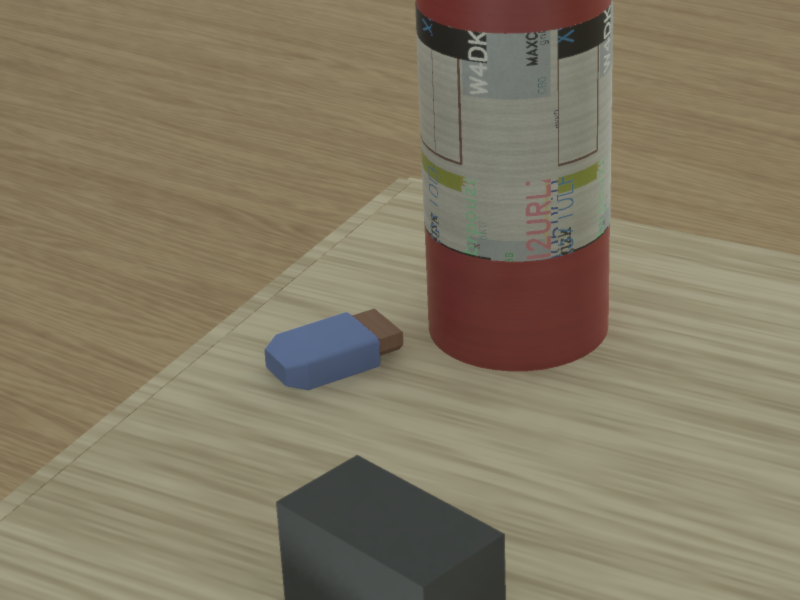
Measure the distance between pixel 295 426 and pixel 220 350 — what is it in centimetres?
5.5

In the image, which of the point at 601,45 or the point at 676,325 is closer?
the point at 601,45

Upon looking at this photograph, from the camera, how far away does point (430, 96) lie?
0.580 meters

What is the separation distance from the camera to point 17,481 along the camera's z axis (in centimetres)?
255.6

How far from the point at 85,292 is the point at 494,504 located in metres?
2.523

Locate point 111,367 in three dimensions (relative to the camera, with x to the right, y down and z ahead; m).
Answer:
(-0.425, 0.100, 2.807)

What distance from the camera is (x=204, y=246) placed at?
313.5cm

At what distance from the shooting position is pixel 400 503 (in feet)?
1.589

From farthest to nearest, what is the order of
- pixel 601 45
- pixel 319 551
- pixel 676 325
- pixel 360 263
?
pixel 360 263
pixel 676 325
pixel 601 45
pixel 319 551

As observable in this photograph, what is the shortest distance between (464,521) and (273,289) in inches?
8.08

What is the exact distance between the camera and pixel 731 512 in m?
0.538

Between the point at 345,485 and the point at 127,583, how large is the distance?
0.073m

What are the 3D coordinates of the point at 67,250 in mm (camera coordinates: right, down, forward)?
(-549, -82, 3143)

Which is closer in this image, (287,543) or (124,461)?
(287,543)

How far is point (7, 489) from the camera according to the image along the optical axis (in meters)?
2.540

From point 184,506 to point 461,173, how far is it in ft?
0.431

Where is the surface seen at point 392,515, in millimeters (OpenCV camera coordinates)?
(-2, 54, 480)

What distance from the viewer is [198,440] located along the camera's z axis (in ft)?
1.910

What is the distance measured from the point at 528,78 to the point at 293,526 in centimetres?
15.8

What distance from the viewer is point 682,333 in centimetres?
62.6

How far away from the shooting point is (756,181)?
326.0cm

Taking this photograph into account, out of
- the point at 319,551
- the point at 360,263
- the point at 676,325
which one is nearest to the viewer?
the point at 319,551

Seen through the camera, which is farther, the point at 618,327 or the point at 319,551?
the point at 618,327
